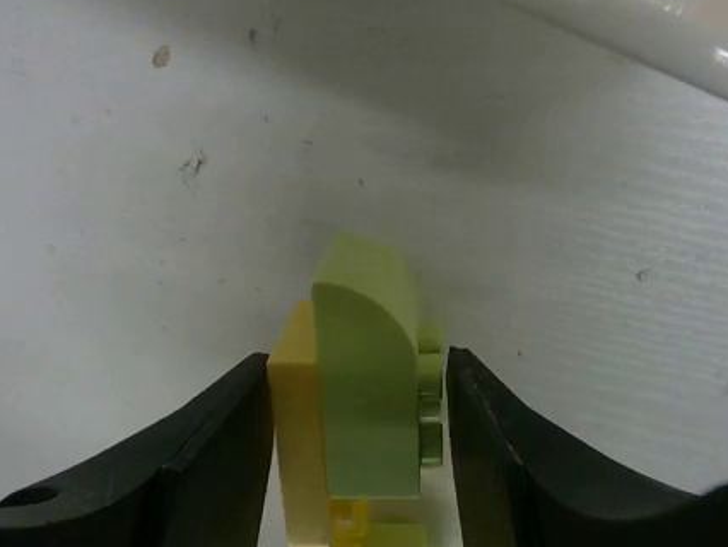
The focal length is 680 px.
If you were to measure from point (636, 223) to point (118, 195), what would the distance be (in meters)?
0.127

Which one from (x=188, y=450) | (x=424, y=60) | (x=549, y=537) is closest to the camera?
(x=549, y=537)

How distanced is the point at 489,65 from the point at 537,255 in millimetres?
43

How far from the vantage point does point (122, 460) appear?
0.088m

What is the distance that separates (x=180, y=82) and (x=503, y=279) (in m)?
0.090

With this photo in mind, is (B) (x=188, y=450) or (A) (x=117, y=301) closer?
(B) (x=188, y=450)

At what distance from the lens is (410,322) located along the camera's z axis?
12.7cm

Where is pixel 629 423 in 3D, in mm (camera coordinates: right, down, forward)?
(63, 35, 157)

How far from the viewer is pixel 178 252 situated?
0.576ft

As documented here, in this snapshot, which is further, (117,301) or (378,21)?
(117,301)

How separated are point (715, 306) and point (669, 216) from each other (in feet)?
0.075

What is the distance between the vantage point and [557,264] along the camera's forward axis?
0.499ft

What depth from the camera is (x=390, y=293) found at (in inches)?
4.99

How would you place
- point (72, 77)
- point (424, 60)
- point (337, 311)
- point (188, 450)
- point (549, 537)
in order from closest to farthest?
point (549, 537)
point (188, 450)
point (337, 311)
point (424, 60)
point (72, 77)

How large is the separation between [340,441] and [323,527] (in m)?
0.021

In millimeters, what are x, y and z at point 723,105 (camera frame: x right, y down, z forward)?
(74, -35, 136)

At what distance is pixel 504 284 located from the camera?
0.157m

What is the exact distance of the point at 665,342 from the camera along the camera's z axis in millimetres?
150

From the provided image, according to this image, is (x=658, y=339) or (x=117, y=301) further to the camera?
(x=117, y=301)

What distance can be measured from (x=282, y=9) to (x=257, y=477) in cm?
10.2

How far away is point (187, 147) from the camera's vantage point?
0.168 m

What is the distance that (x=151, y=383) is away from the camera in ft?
0.618

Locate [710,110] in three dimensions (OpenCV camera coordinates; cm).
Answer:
(7.1, -3.4, 13.6)
